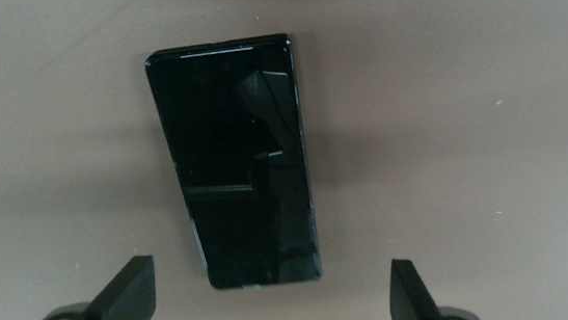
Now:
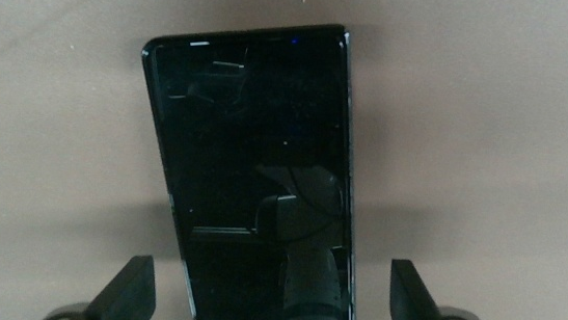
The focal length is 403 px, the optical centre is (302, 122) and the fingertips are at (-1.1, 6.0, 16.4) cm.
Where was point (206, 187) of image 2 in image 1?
[201, 154]
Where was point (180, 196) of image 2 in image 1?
[181, 162]
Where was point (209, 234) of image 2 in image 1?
[207, 193]
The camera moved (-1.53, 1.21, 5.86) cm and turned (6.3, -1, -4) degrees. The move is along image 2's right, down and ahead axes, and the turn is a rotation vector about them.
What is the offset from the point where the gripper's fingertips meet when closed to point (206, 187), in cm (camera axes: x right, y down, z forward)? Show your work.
Match in image 1: (201, 154)
Lens distortion: small
With the camera's turn undone = (201, 154) rotated by (-6.3, 1, 4) degrees = (204, 192)
Parallax in y = 192 − 187 = 5 px, too small to triangulate
Estimated depth ≈ 14.7 cm
Right of the camera = (x − centre x) × depth ÷ focal length = (206 − 302) × 14.7 ÷ 403 = -3.5 cm
Down from the camera = (y − centre y) × depth ÷ focal length = (187 − 122) × 14.7 ÷ 403 = 2.4 cm
From the fingertips = (right, down, depth) − fingertips = (-3.5, 2.4, 14.7) − (-1.1, 6.0, 16.4) = (-2.4, -3.6, -1.7) cm
Between the fingers? no
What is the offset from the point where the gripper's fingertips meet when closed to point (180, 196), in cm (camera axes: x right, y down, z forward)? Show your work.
Match in image 1: (181, 162)
Lens distortion: small
With the camera's turn undone = (181, 162) rotated by (-6.3, 1, 4) degrees = (183, 199)
Parallax in x = 183 − 180 = 3 px, too small to triangulate
Estimated depth ≈ 14.9 cm
Right of the camera = (x − centre x) × depth ÷ focal length = (180 − 302) × 14.9 ÷ 403 = -4.5 cm
Down from the camera = (y − centre y) × depth ÷ focal length = (196 − 122) × 14.9 ÷ 403 = 2.7 cm
From the fingertips = (right, down, depth) − fingertips = (-4.5, 2.7, 14.9) − (-1.1, 6.0, 16.4) = (-3.4, -3.3, -1.5) cm
Between the fingers? no
